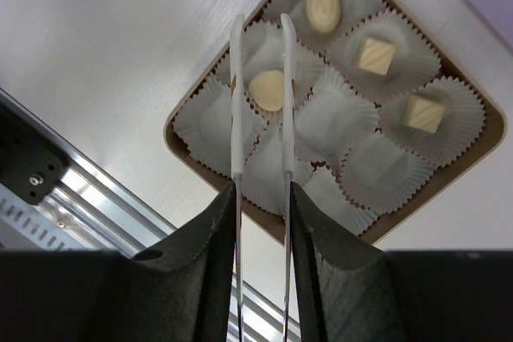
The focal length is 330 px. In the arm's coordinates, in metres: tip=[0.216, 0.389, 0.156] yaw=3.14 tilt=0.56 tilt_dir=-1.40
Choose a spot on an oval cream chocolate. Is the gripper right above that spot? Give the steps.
Oval cream chocolate: at (323, 13)
Where the gripper would land: (279, 119)
Error right in the image ≈ 0.032 m
Error up in the image ≈ 0.080 m
Image right, in the arm's axes = (cos(yaw), sin(yaw)) = (cos(3.14), sin(3.14)) = (-1.000, 0.002)
Image up, in the arm's axes = (-sin(yaw), cos(yaw)) = (-0.002, -1.000)
Move = error right × image right + error up × image up = 0.032 × (-1.000, 0.002) + 0.080 × (-0.002, -1.000) = (-0.032, -0.080) m
New position = tip + move = (0.216, 0.389) + (-0.032, -0.080) = (0.184, 0.309) m
Distance to move = √((-0.032)² + (-0.080)²) = 0.086 m
Lined up (within 0.02 m)? 0.086 ≥ 0.02, so no
